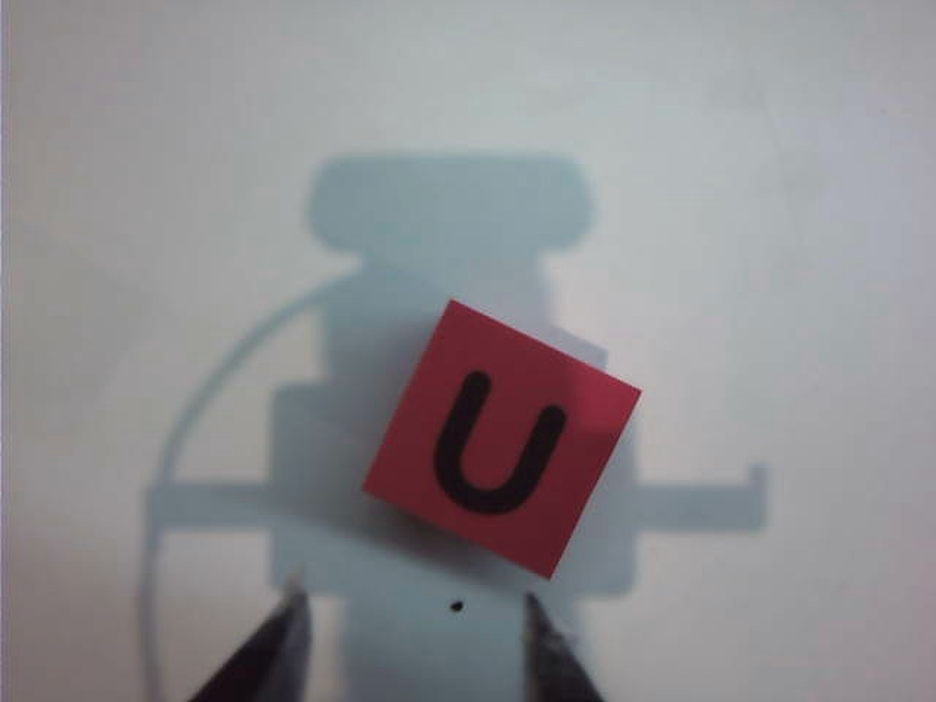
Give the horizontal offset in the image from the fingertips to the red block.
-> 14 millimetres right
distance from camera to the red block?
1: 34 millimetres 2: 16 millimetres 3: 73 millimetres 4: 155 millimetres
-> 4
